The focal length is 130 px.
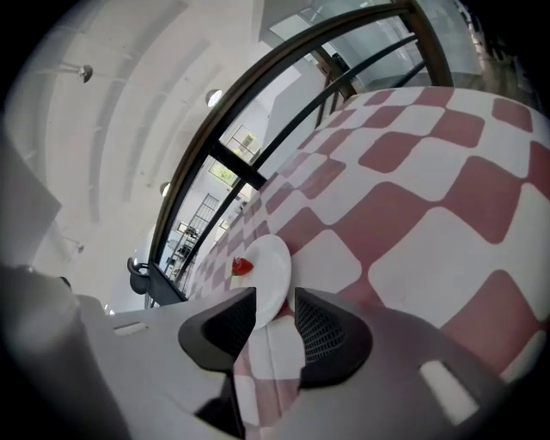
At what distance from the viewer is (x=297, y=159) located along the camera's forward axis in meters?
0.319

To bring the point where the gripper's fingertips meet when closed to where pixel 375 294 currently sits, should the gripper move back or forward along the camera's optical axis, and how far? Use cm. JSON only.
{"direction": "back", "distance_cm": 2.4}

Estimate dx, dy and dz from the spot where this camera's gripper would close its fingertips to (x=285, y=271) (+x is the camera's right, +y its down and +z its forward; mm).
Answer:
(19, 10, 52)

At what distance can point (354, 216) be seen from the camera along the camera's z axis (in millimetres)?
132

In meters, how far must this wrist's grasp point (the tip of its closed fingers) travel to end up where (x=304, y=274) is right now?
0.058

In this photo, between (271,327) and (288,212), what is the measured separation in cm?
18.1

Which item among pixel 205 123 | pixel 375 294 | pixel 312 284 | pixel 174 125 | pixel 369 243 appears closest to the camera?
pixel 375 294

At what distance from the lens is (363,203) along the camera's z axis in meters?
0.130

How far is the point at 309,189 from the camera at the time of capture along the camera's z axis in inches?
8.61

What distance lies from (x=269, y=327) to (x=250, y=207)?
1.068ft

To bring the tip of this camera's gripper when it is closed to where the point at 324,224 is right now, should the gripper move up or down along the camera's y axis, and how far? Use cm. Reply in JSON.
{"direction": "up", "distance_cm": 5.0}

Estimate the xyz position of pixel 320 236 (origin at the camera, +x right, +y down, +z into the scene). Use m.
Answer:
(0.055, 0.018, 0.156)

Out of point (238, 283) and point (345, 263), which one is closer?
point (345, 263)

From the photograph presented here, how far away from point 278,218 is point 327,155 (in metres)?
0.157

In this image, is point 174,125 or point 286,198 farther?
point 174,125

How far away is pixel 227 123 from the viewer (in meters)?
0.352

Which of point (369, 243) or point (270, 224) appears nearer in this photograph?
point (369, 243)

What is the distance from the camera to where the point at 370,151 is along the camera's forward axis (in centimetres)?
15.0

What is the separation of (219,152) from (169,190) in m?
0.261

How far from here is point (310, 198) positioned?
0.205 meters

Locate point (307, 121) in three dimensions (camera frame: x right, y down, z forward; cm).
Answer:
(42.8, -137.8, 149.8)

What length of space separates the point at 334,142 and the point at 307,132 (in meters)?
1.781

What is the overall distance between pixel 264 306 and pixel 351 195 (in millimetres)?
183

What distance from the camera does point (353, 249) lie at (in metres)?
0.117

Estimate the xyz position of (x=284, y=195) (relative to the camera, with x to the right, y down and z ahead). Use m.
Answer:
(0.018, -0.058, 0.278)

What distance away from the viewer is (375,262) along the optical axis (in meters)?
0.095

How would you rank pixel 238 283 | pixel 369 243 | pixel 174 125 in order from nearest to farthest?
pixel 369 243, pixel 238 283, pixel 174 125
